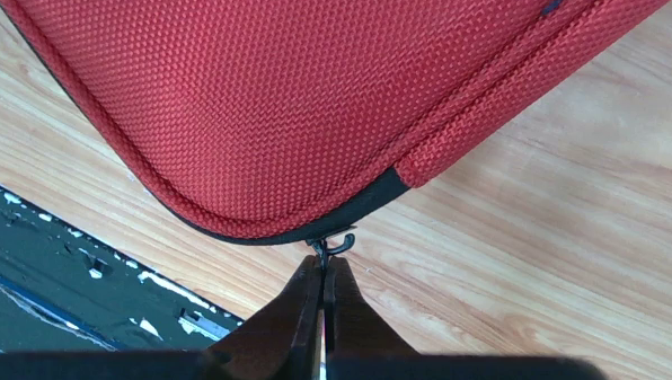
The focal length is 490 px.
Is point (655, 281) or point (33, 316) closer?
point (655, 281)

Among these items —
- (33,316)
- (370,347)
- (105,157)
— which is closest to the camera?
(370,347)

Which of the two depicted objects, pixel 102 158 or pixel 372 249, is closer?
pixel 372 249

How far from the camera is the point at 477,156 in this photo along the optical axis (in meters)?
0.202

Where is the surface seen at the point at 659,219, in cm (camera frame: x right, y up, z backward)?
(13.0, -1.2, -19.0)

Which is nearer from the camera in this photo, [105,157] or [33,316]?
[105,157]

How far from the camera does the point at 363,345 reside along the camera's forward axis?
0.078 metres

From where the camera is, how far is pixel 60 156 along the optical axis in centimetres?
26.1

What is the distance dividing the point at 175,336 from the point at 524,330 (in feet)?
0.628

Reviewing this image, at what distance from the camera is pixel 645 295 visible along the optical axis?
7.92 inches

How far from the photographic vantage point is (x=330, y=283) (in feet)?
0.371

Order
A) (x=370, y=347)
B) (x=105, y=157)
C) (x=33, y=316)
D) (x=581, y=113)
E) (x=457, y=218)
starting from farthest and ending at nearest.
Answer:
1. (x=33, y=316)
2. (x=105, y=157)
3. (x=457, y=218)
4. (x=581, y=113)
5. (x=370, y=347)

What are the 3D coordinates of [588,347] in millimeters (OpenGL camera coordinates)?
(115, -72, -215)

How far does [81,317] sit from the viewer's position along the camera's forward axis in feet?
0.969

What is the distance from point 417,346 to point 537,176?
10.2 cm

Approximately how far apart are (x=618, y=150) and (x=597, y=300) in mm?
67

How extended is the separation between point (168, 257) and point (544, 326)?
193 millimetres

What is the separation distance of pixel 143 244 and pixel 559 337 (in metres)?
0.216

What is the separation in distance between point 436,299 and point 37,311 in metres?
0.244

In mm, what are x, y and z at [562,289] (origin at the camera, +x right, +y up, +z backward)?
(100, -44, -210)

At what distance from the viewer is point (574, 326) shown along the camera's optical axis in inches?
8.41

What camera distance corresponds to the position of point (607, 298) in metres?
0.206

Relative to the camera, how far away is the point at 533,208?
0.202m
